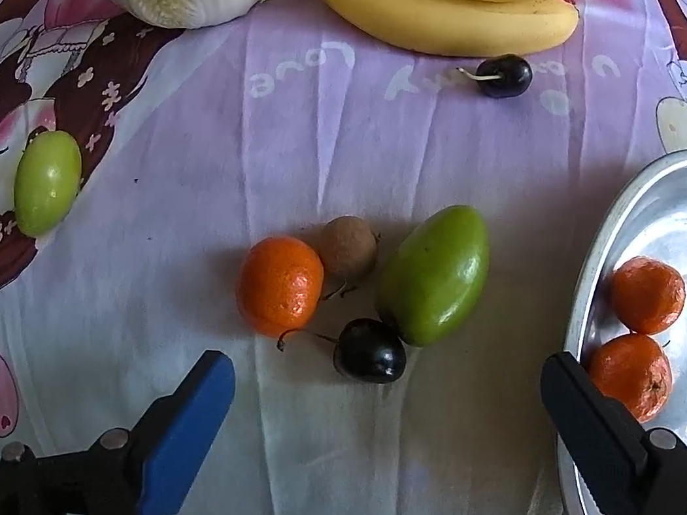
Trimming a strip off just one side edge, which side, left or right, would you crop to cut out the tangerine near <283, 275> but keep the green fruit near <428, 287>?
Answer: Left.
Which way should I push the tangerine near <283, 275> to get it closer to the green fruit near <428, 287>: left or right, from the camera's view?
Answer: Right.
